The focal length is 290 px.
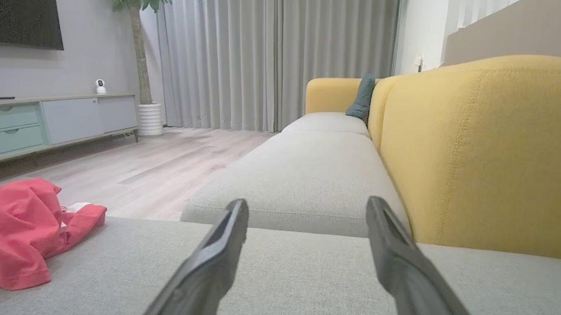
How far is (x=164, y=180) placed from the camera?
1.955 meters

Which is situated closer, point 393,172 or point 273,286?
point 273,286

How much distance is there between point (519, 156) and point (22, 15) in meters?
3.187

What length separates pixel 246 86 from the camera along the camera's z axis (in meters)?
3.944

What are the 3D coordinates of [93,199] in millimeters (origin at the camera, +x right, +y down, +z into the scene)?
(-1019, 233, 1646)

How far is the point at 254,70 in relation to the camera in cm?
386.9

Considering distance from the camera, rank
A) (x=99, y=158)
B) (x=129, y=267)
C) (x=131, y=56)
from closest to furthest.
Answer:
(x=129, y=267) → (x=99, y=158) → (x=131, y=56)

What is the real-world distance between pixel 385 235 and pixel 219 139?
3.453 m

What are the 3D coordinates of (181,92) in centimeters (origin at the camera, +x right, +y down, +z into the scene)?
(-134.0, -87.9, 418.0)

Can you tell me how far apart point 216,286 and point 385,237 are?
0.163ft

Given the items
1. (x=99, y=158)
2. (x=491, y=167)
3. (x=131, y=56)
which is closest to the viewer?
(x=491, y=167)

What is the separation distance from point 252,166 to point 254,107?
312.4cm

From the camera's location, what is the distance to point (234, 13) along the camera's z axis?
379.6 cm

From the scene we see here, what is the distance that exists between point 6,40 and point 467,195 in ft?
9.929

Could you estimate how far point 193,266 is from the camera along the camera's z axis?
0.252 feet

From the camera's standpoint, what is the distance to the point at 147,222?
0.551 m

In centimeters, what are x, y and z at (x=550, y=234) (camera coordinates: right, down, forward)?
(49.5, 14.0, 48.0)

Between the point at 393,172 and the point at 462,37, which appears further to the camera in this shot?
the point at 462,37

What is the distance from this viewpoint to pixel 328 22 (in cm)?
356.9

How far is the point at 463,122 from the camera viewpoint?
51.0 centimetres

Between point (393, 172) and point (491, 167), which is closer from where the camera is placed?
point (491, 167)

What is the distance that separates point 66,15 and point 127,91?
92.1 centimetres

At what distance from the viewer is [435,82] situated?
692mm
